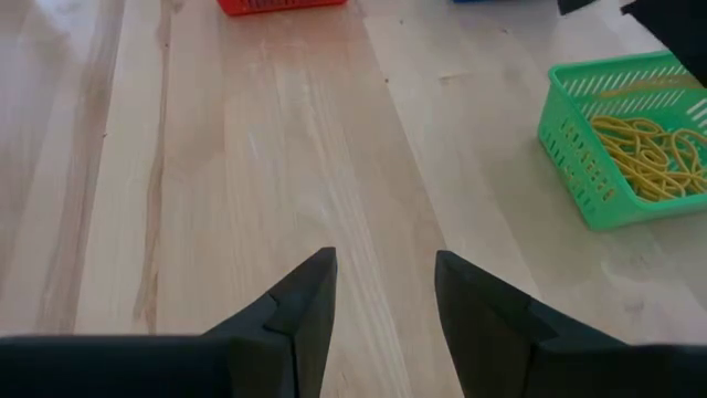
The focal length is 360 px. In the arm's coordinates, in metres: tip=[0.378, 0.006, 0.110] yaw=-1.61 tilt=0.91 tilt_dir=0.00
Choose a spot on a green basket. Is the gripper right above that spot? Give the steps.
Green basket: at (674, 106)
Where the gripper would land: (382, 337)
Error right in the picture ≈ 0.242 m
Error up in the picture ≈ 0.172 m
Picture right, in the arm's axes = (cos(yaw), sin(yaw)) = (cos(-1.61), sin(-1.61)) = (-0.039, -0.999)
Picture up, in the arm's axes = (-sin(yaw), cos(yaw)) = (0.999, -0.039)
Move = error right · picture right + error up · picture up = 0.242 · (-0.039, -0.999) + 0.172 · (0.999, -0.039) = (0.162, -0.248) m
Target = tip + move = (0.378, 0.006) + (0.162, -0.248) = (0.540, -0.242) m
Length of the move = √(0.162² + (-0.248)²) = 0.296 m
Lined up (within 0.02 m)? 0.296 ≥ 0.02, so no
